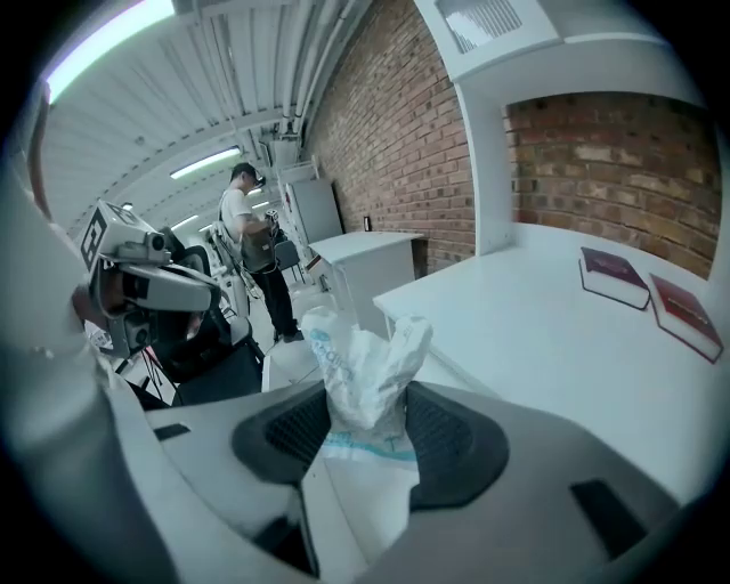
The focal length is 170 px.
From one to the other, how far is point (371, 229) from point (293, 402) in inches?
69.16

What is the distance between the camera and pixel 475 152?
332 millimetres

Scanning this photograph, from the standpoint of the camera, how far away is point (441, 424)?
0.066 meters

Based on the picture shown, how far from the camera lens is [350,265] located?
0.920 meters

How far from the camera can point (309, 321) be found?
108 mm

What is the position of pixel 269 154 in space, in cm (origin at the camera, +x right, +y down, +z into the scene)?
(-189.1, -270.2, 252.7)

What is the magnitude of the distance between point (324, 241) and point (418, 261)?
105.8cm

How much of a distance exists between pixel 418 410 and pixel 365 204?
1782 mm

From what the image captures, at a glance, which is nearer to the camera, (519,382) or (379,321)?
(519,382)

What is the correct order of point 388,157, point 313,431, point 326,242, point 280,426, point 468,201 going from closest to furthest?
1. point 280,426
2. point 313,431
3. point 468,201
4. point 388,157
5. point 326,242

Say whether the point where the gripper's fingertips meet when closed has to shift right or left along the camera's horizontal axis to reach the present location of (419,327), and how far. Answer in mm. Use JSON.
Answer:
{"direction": "right", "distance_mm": 39}

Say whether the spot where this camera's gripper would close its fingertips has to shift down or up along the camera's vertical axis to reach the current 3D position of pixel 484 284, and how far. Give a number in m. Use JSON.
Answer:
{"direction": "up", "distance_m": 0.074}

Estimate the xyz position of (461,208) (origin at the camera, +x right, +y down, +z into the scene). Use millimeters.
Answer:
(464, -427, 743)

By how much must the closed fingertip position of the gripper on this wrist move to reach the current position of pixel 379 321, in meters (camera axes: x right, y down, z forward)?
(0.084, 0.126, 1.031)

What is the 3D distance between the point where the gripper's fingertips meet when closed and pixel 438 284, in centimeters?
31.3

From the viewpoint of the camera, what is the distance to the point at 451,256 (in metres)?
0.930

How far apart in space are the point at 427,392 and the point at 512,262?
0.494 metres

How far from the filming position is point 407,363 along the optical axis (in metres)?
0.097

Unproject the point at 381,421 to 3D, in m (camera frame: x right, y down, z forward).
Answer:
(0.008, 0.078, 0.091)

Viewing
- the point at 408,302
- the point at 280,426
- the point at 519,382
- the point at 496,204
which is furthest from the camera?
the point at 496,204

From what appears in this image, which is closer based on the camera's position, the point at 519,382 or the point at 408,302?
the point at 519,382

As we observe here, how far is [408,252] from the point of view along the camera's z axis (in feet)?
3.441

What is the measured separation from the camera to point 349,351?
0.337 ft

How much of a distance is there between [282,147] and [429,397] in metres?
3.903

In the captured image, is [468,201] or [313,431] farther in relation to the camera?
[468,201]

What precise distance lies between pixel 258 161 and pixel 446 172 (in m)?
4.254

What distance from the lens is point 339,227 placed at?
7.399ft
